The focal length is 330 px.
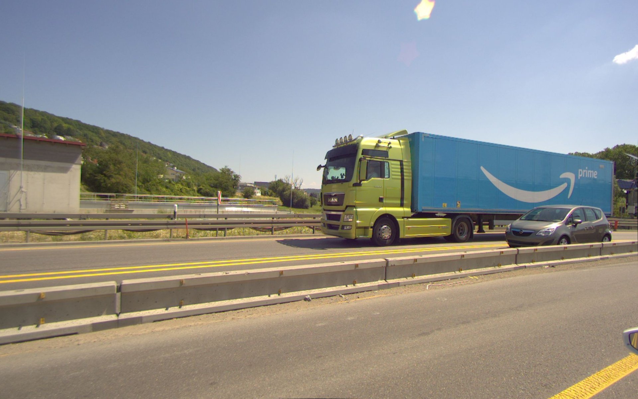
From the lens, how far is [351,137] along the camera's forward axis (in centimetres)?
1207

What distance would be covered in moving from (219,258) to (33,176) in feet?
63.3

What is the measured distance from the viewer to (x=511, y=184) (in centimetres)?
1447

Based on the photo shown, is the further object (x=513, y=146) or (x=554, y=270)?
(x=513, y=146)

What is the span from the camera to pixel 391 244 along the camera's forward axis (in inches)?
446

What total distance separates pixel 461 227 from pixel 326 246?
247 inches

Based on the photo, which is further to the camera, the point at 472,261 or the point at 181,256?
the point at 181,256

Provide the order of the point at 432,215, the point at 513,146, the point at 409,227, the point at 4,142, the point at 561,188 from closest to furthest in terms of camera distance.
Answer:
1. the point at 409,227
2. the point at 432,215
3. the point at 513,146
4. the point at 561,188
5. the point at 4,142

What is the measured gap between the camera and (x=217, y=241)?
1090cm

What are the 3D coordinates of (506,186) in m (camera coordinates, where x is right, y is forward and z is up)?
(8.10, 14.33, 0.67)

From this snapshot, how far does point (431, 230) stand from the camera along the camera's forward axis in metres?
12.5

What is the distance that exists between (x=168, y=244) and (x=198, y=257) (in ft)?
9.24

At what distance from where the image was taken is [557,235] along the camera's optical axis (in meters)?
10.5

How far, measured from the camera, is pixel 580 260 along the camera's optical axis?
8.80 meters

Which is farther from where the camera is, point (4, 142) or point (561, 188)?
point (4, 142)

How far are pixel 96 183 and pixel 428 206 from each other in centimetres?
8944

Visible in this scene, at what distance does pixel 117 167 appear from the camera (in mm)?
79723

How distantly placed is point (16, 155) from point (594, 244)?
28.1 meters

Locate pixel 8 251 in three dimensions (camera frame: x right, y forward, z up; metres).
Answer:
(-7.85, 8.20, -1.19)

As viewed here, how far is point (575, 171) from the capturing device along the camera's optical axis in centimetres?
1652

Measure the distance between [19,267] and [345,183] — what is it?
8.83 m

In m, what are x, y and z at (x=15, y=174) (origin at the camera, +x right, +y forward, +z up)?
(-18.03, 19.29, 1.59)

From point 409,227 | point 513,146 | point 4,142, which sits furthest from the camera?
point 4,142
